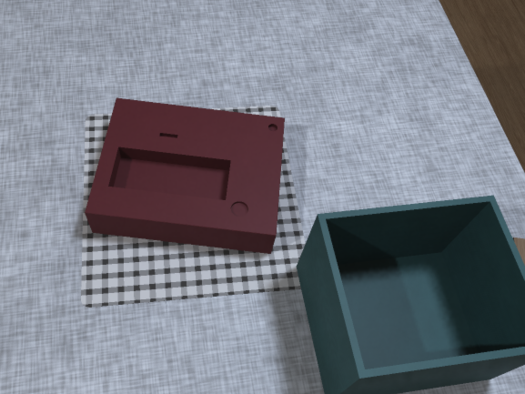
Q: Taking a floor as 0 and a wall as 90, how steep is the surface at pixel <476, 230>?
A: Approx. 90 deg.
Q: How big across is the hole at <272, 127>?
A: Approx. 1.1 cm.
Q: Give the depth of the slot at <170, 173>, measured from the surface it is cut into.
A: Approx. 2.2 cm.
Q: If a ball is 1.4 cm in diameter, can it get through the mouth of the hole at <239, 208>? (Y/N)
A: Y.
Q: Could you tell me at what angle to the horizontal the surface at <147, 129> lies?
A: Approx. 0 deg.
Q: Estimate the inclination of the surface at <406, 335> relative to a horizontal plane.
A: Approx. 0 deg.
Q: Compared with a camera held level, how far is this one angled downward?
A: Approx. 59 deg.
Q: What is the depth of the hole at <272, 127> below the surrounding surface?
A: Approx. 0.6 cm.
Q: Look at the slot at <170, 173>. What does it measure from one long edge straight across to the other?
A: Approx. 5.4 cm.
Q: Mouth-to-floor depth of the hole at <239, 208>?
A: Approx. 0.4 cm.
